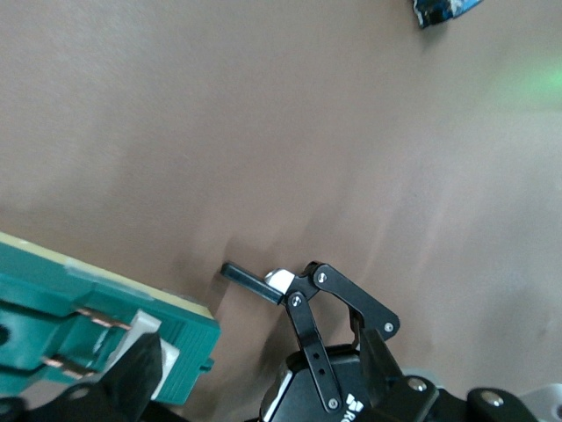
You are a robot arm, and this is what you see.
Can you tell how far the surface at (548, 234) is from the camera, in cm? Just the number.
36.6

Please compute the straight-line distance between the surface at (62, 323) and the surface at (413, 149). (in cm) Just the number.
24.3

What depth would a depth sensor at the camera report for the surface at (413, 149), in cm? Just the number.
26.0

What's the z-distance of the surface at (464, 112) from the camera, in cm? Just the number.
28.0

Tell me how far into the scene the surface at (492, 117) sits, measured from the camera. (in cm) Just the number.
29.7

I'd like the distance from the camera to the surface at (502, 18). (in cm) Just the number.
28.6

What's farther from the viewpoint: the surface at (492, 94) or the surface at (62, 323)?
surface at (492, 94)

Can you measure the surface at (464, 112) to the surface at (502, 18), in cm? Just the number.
8.9

